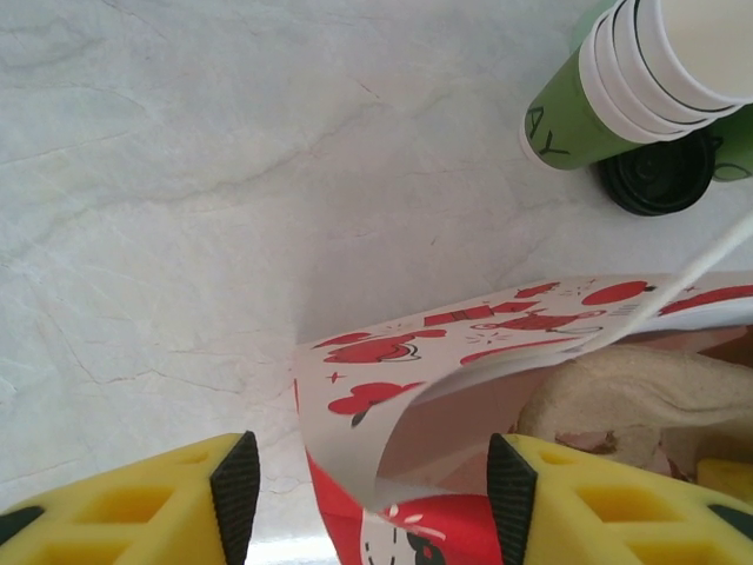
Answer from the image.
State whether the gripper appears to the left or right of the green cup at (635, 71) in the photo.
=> left
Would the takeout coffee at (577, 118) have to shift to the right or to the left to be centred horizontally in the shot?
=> left
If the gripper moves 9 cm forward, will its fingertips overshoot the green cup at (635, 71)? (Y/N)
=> N.
